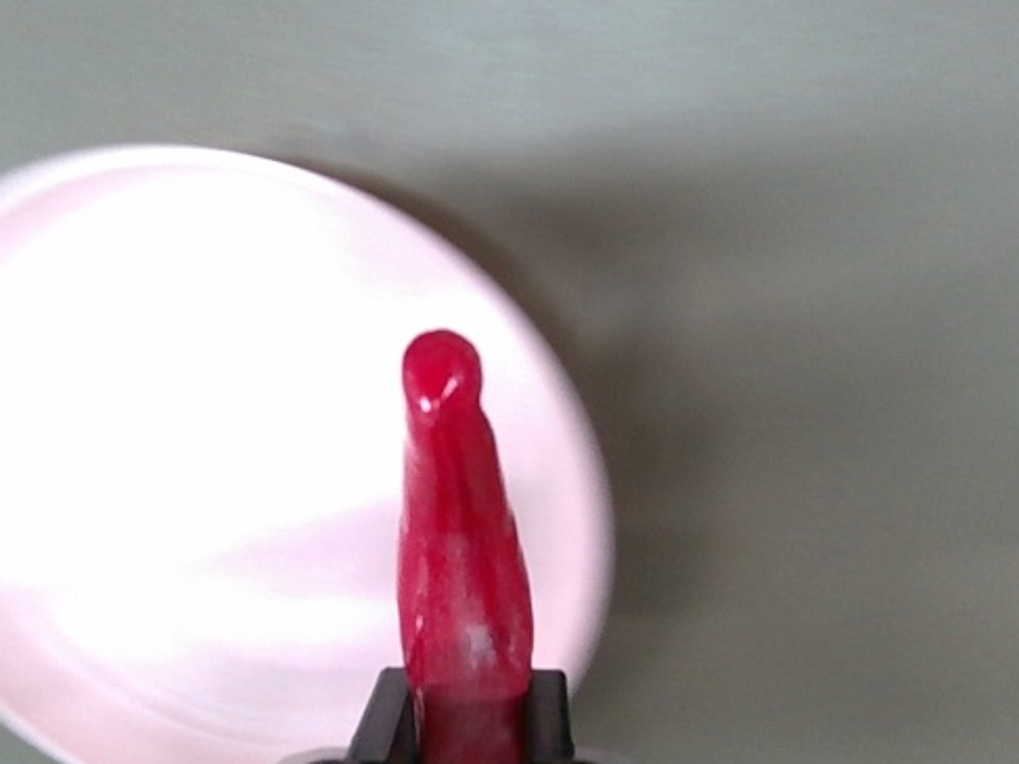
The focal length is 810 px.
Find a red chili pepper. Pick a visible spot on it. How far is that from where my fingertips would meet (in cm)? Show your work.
Where the fingertips would meet: at (470, 717), depth ~ 16.4 cm
Red chili pepper: at (465, 616), depth ~ 13.4 cm
Forward = object depth - fingertip depth = 13.4 - 16.4 = -3.0 cm
Right of the fingertips ~ 0.1 cm
Down from the fingertips ~ -2.8 cm
Distance = sqrt(forward**2 + right**2 + down**2) = sqrt((-3.0)**2 + 0.1**2 + (-2.8)**2) = 4.1 cm
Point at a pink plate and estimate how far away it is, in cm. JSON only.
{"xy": [126, 400], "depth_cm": 22.3}
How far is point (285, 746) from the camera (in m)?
0.253
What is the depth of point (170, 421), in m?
0.224
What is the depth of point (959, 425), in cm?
21.4
